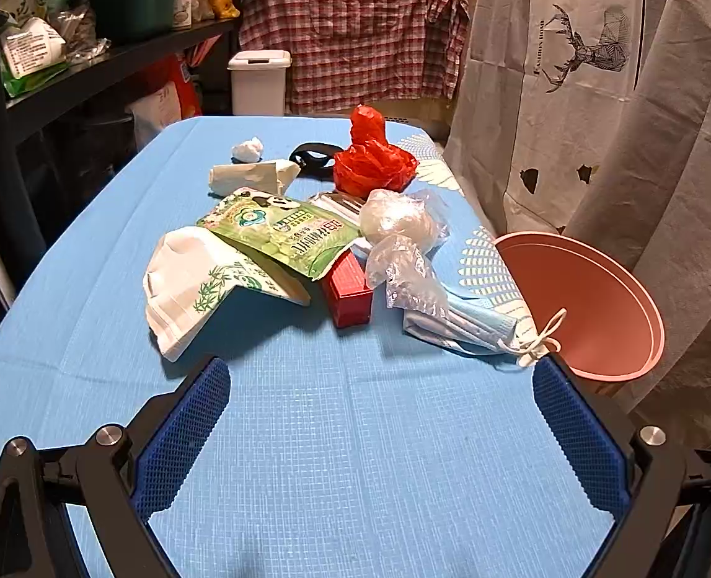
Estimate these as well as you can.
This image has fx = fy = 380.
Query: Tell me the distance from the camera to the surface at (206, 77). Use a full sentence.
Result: The camera is separated from the surface at (206, 77) by 1.130 meters.
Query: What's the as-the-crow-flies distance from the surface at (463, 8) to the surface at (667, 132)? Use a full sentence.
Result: The distance of the surface at (463, 8) from the surface at (667, 132) is about 1.003 meters.
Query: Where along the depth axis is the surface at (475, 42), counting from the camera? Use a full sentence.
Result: In camera coordinates, the surface at (475, 42) has a depth of 1.006 meters.
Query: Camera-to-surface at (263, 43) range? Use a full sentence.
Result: As far as I can tell, the surface at (263, 43) is 1.099 meters from the camera.
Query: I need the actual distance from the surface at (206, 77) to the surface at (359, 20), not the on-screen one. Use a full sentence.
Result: The estimated distance from the surface at (359, 20) to the surface at (206, 77) is 0.580 meters.
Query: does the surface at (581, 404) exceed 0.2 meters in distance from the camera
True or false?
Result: false
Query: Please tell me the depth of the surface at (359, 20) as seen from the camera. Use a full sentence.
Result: Along the camera's viewing axis, the surface at (359, 20) is 1.073 meters out.
